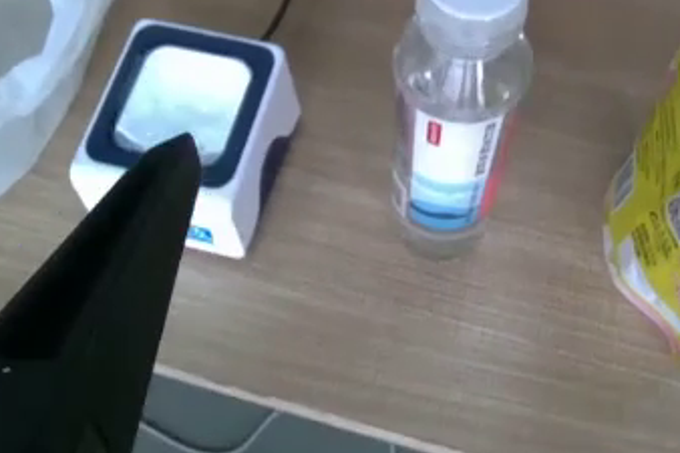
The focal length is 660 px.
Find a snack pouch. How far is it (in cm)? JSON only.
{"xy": [678, 260], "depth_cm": 29.0}
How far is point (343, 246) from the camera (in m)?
0.374
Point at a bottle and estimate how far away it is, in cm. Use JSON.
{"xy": [465, 57], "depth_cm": 22.6}
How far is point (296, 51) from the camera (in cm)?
43.6
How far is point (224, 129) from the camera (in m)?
0.343
